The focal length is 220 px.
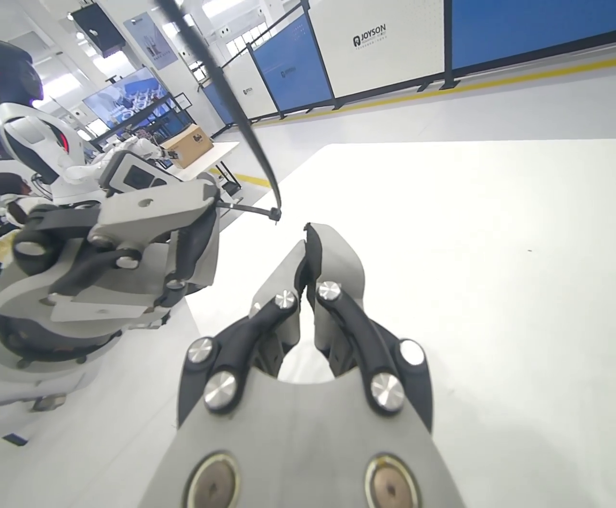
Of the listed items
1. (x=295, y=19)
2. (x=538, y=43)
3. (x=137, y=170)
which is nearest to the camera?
(x=137, y=170)

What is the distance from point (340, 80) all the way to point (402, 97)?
92.2 centimetres

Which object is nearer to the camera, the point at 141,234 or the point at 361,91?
the point at 141,234

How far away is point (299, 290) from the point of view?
0.098 meters

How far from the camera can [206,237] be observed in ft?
0.332

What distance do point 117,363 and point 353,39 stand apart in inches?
140.12

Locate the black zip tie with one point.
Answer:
[255,144]

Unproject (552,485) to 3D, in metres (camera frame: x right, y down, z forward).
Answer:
(0.155, 0.165, 0.140)

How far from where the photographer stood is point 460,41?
72.92 inches

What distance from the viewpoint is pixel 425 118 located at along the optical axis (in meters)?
1.875

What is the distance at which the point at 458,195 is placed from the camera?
336 mm

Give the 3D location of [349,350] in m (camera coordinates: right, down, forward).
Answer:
(0.010, 0.040, 0.076)

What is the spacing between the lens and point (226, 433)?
5.1 centimetres

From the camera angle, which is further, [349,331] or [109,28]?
[109,28]

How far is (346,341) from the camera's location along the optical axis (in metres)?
0.078

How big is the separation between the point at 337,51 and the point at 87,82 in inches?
155.27

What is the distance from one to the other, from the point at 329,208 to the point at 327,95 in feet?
10.580

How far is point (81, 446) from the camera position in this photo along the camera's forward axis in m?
1.149
